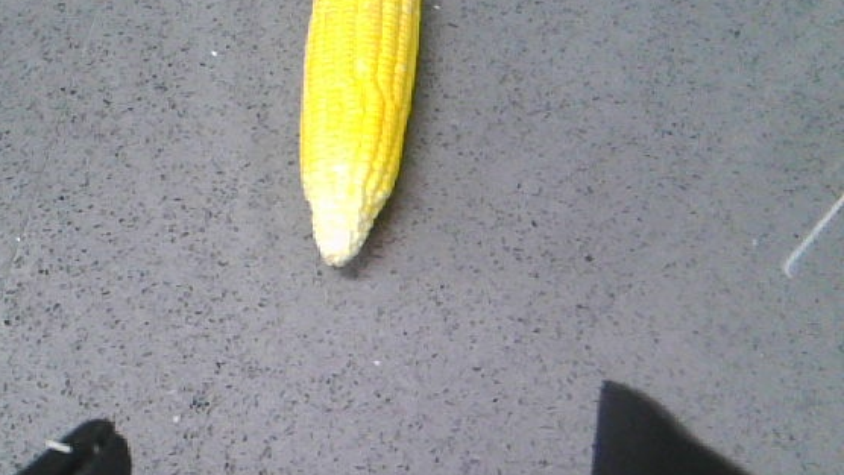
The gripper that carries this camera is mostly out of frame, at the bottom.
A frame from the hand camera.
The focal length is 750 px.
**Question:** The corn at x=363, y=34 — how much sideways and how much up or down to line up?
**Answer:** left 0.1 cm, up 5.0 cm

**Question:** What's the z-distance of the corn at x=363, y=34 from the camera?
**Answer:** 32.2 cm

